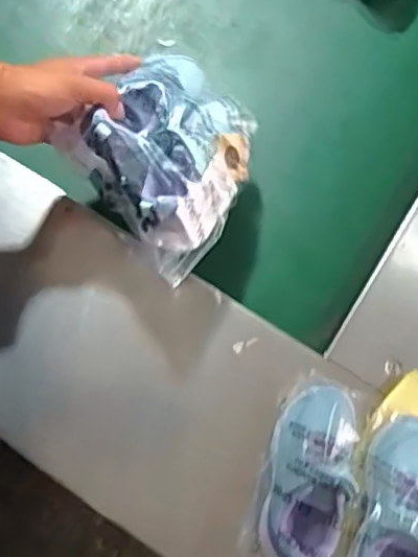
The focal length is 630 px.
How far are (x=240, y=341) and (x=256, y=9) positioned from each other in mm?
423

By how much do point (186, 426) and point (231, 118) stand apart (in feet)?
1.029

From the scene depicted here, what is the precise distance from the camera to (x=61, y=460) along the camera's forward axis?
2.061 feet

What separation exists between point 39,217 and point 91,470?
272 millimetres

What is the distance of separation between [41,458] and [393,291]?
0.507 meters

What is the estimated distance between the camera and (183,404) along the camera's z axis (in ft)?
2.142

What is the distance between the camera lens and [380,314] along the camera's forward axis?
860 mm

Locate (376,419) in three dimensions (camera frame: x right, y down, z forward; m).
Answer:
(0.157, 0.130, 0.610)

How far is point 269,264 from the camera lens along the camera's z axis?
714 millimetres

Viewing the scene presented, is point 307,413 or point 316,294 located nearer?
point 307,413

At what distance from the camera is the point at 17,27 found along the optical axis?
76.7cm

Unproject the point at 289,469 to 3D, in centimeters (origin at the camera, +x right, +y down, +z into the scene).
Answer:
(7.2, 17.0, 58.3)

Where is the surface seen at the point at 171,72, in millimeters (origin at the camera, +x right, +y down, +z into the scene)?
(-38, -207, 614)

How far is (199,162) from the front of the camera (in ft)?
1.862

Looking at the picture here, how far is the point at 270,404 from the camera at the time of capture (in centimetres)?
64.7

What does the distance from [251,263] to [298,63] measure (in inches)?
10.20

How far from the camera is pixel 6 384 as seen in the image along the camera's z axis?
2.099 feet

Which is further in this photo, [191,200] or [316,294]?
[316,294]

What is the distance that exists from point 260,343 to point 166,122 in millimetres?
245

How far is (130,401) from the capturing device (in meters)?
0.652
